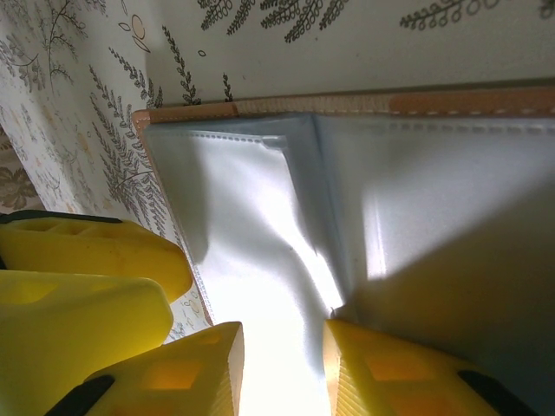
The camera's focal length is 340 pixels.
### Which object lies further away from the lens, pixel (94, 148) or pixel (323, 182)?
Pixel (94, 148).

### If you stretched a string from pixel (160, 314) straight to pixel (34, 300), how long would it be (millimetres)? A rough figure will do.
28 mm.

### Report the depth value at pixel (344, 126). (Unit: millimetres) A rough figure will do.
68 mm.

### does pixel (160, 314) sit further than 50 mm away from the lens
Yes.

### Give me the depth of pixel (401, 185). (Unit: millimetres) A rough figure will do.
65 mm.

### How far does pixel (34, 300) lie from the point of view of this shot (millimetres)? A rough figure will do.
77 mm.

### Depth estimate for pixel (342, 388), please. (Unit: millimetres) A rough figure will do.
70 mm.

### Report the point-to-point distance between pixel (344, 126) and pixel (342, 388). (Unit: millimetres) A rough figure will do.
54 mm.

